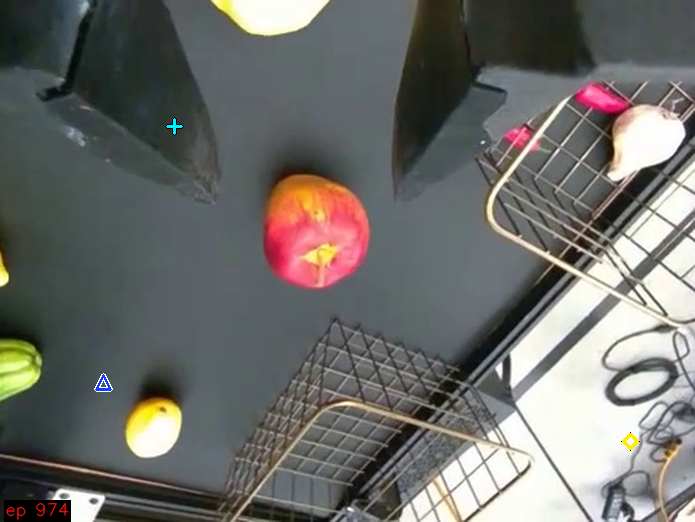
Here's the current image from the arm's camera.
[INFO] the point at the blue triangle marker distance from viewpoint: 46.2 centimeters
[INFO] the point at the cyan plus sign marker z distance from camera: 8.4 centimeters
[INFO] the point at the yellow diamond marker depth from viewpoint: 228.7 centimeters
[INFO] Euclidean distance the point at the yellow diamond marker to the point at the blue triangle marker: 257.0 centimeters
